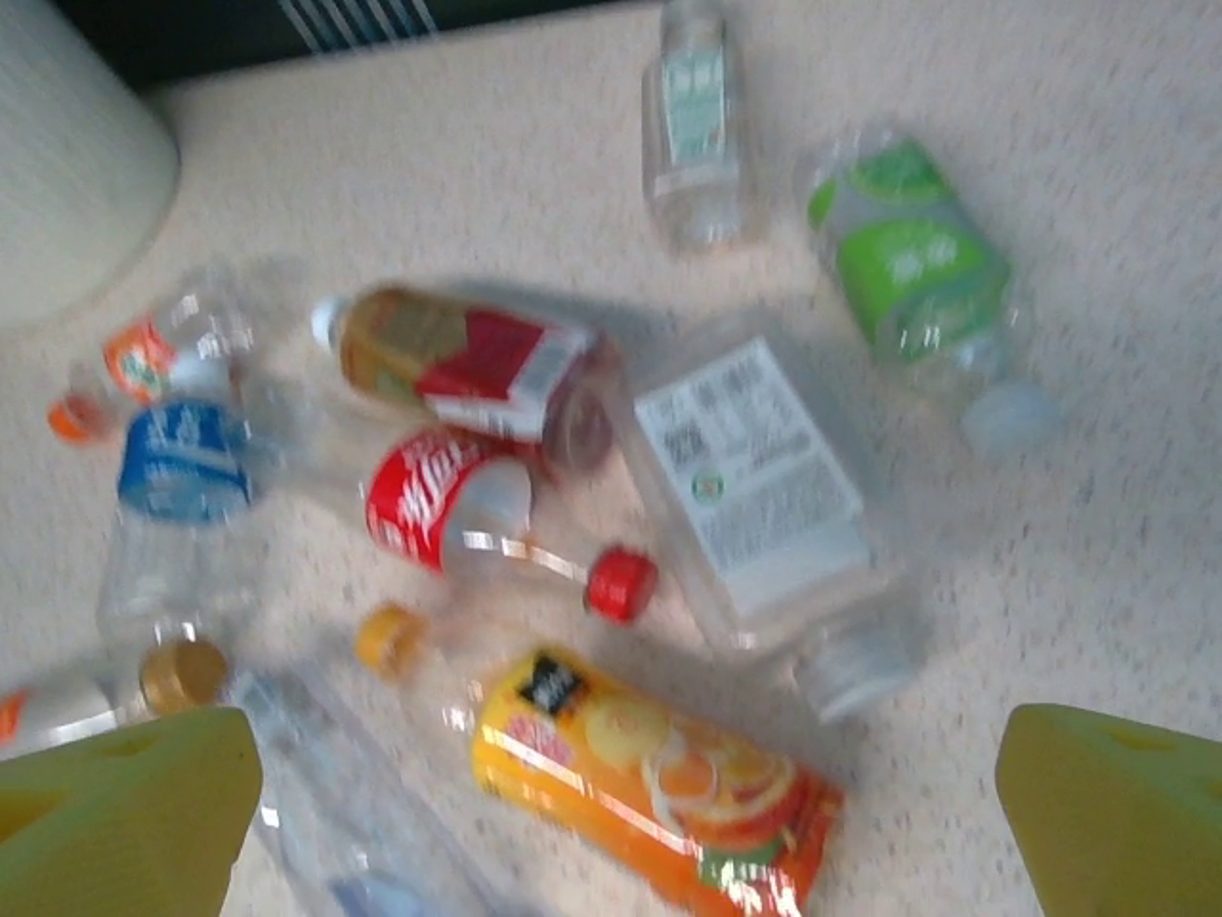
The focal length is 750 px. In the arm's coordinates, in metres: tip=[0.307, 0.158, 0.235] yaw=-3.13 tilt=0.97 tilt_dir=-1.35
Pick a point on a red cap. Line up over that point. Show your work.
Red cap: at (621, 587)
Going straight down, the gripper lands at: (776, 808)
Error right in the picture: about -0.053 m
Error up in the picture: about 0.082 m
Picture right, in the arm's axes = (cos(yaw), sin(yaw)) = (cos(-3.13), sin(-3.13)) = (-1.000, -0.012)
Picture up, in the arm's axes = (-sin(yaw), cos(yaw)) = (0.012, -1.000)
Move = error right * picture right + error up * picture up = -0.053 * (-1.000, -0.012) + 0.082 * (0.012, -1.000) = (0.054, -0.081) m
New position = tip + move = (0.307, 0.158) + (0.054, -0.081) = (0.361, 0.077) m
Distance to move = sqrt(0.054^2 + (-0.081)^2) = 0.097 m
Already lined up (within 0.02 m)? 0.097 >= 0.02, so no
